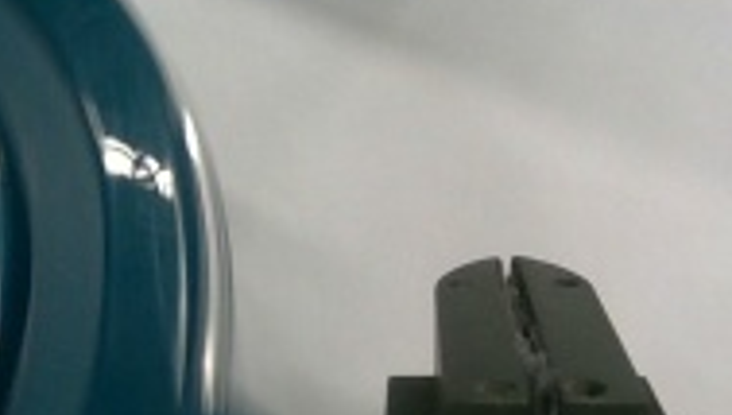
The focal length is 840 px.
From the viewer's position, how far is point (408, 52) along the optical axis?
0.622 ft

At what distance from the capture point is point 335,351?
163 mm

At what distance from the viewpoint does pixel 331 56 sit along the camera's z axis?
19.1 centimetres

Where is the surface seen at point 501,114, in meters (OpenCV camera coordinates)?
(0.029, -0.020, 0.181)

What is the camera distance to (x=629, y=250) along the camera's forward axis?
16.5 cm

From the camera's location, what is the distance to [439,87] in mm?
185

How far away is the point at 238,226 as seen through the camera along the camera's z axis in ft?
0.576

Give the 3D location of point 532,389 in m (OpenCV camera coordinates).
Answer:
(0.017, 0.018, 0.082)

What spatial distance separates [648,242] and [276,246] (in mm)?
75

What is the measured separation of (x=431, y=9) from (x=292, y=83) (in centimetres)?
3.6

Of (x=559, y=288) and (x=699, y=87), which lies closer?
(x=559, y=288)

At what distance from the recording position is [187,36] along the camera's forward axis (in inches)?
7.74

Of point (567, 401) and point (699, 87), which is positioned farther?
point (699, 87)

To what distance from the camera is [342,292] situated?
0.550 feet

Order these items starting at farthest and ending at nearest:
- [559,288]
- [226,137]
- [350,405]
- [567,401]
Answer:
1. [226,137]
2. [350,405]
3. [559,288]
4. [567,401]

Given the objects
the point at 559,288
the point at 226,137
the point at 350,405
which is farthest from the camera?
the point at 226,137

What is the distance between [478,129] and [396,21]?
0.108 feet

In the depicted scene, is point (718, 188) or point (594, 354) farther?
point (718, 188)

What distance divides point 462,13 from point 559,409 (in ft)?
0.429

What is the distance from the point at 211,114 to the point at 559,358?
0.120 meters

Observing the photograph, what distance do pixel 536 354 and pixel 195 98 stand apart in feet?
0.396

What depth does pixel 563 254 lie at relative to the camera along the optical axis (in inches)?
6.55

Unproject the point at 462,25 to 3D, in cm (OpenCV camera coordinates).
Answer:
(2.2, -4.0, 19.1)
